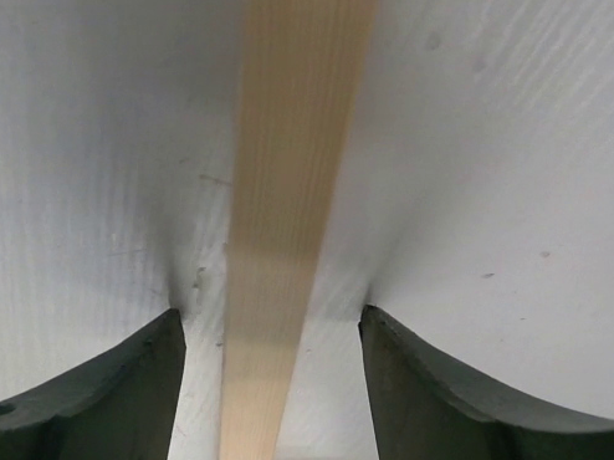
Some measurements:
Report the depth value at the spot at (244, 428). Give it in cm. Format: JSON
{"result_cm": 17.9}
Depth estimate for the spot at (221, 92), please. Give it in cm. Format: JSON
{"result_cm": 10.2}
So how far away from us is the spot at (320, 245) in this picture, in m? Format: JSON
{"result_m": 0.130}
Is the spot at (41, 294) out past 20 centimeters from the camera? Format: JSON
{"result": false}
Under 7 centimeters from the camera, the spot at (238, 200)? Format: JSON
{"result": false}
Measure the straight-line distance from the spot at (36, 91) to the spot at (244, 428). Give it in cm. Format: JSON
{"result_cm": 13.6}
